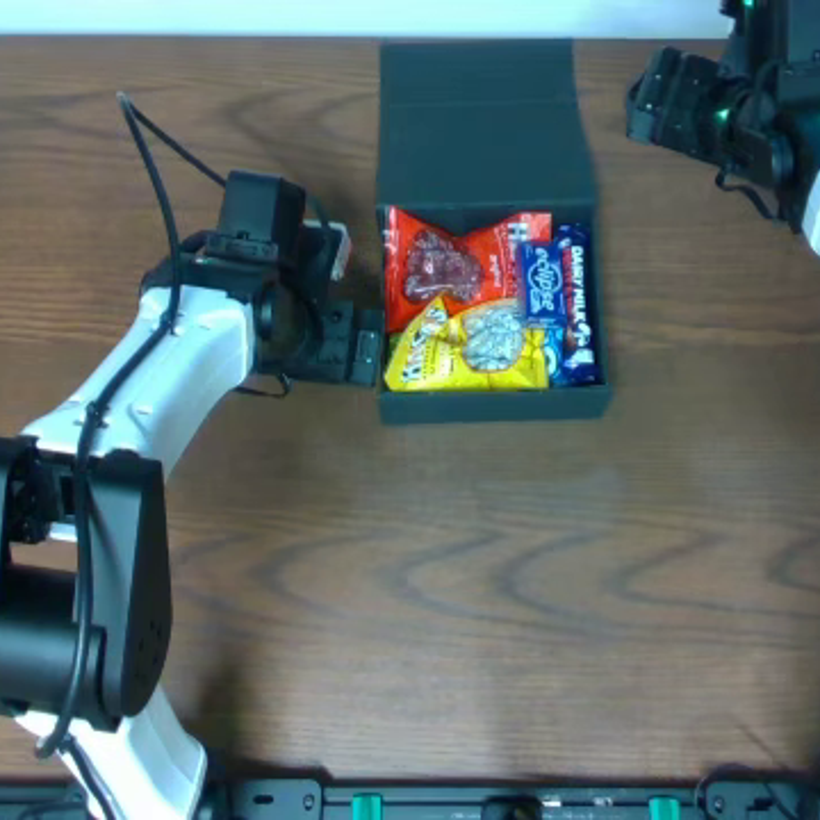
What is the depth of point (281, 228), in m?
0.732
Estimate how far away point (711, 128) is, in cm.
73.1
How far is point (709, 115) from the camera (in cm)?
73.3
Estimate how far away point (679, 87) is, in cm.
74.0
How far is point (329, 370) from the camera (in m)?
0.821
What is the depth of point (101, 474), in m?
0.465
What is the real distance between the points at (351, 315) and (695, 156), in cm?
28.8
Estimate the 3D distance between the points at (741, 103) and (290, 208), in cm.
32.0
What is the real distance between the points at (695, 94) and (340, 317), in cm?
31.5
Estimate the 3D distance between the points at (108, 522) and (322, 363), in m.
0.373
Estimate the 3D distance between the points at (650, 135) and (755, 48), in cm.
13.0
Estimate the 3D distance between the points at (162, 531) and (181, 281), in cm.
20.1
